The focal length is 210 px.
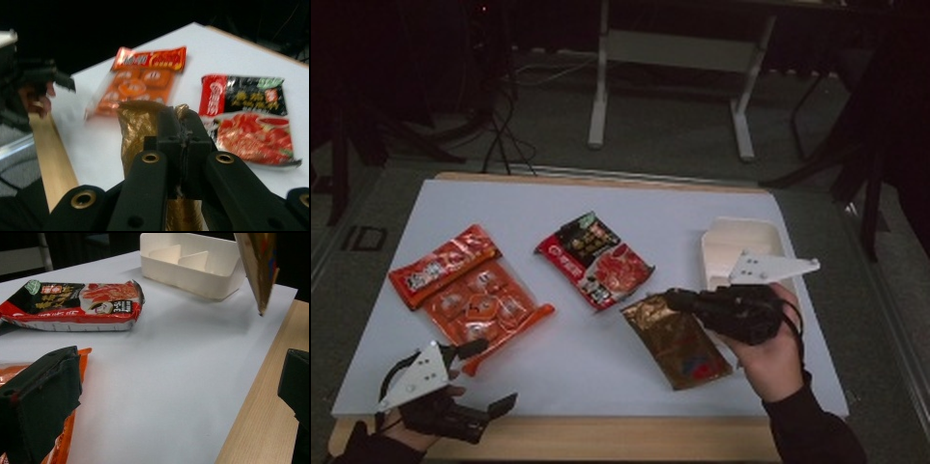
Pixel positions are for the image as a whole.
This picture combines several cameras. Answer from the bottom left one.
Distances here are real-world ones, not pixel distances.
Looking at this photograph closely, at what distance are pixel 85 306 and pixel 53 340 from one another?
64 millimetres

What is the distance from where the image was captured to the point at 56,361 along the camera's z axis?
0.259 feet

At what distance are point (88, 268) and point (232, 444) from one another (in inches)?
20.38

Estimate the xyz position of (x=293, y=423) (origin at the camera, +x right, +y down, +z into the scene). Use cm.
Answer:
(14.8, 8.0, 21.8)

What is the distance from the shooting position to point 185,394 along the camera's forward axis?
218mm

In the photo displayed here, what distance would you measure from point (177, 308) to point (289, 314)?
249 mm

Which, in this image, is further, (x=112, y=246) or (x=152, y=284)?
(x=112, y=246)

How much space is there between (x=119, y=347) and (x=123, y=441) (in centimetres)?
13.2

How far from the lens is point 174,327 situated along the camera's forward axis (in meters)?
0.33

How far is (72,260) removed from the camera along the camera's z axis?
2.23 metres

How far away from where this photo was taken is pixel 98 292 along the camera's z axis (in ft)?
1.08

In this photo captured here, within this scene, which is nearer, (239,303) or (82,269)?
(239,303)

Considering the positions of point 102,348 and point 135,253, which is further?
point 135,253

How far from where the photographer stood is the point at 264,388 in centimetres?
26.0

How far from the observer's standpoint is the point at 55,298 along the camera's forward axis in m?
0.34

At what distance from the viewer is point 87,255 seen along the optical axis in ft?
7.53

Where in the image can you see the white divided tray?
(192, 262)

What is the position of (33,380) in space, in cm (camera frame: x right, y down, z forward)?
(-3.8, 1.0, 6.6)
